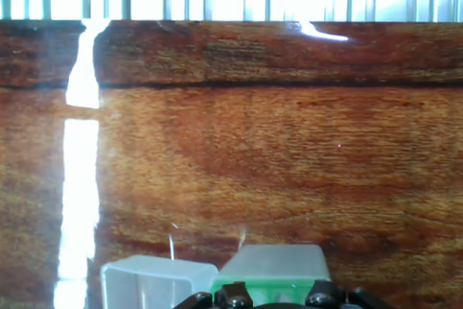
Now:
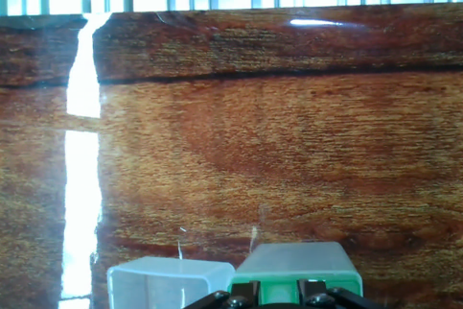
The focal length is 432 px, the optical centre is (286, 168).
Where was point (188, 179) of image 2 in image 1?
[179, 181]
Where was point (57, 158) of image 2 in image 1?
[55, 157]
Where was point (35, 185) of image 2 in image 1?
[35, 182]
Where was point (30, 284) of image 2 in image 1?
[28, 274]
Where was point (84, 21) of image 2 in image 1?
[83, 27]
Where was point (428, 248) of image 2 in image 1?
[403, 253]
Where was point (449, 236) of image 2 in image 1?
[422, 243]
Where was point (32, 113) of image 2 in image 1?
[32, 113]
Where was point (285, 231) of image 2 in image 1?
[269, 233]
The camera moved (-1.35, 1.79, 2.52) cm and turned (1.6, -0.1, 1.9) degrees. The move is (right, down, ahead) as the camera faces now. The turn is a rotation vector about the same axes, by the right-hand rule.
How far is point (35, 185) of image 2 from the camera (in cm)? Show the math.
Match in image 1: (35, 182)
Lens distortion: small
Without the rotation = (35, 182) rotated by (-1.6, 0.1, -1.9) degrees = (36, 202)
Parallax in y = 202 − 185 = 17 px
Pixels from centre = 202 − 168 = 34 px
Depth = (focal length × move down − pixels from centre × move ahead) ÷ parallax = (432 × 1.79 − 34 × 2.52) ÷ 17 = (773.28 − 85.68) ÷ 17 = 687.6 ÷ 17 = 40.4 cm
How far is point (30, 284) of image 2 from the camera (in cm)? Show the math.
Match in image 1: (28, 274)
Lens distortion: small
Without the rotation = (28, 274) rotated by (-1.6, 0.1, -1.9) degrees = (31, 295)
Parallax in y = 295 − 284 = 11 px
Pixels from centre = 295 − 168 = 127 px
Depth = (focal length × move down − pixels from centre × move ahead) ÷ parallax = (432 × 1.79 − 127 × 2.52) ÷ 11 = (773.28 − 320.04) ÷ 11 = 453.24 ÷ 11 = 41.2 cm
